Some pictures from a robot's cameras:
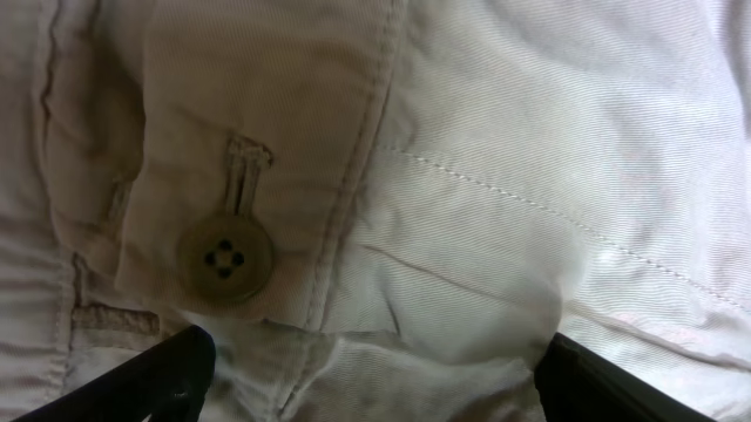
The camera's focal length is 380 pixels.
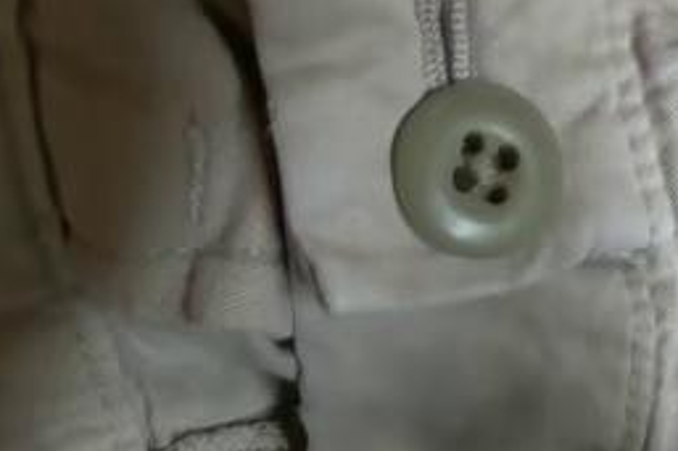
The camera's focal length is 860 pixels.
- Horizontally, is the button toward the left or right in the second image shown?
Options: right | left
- right
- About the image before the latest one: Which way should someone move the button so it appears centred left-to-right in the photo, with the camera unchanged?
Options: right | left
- right
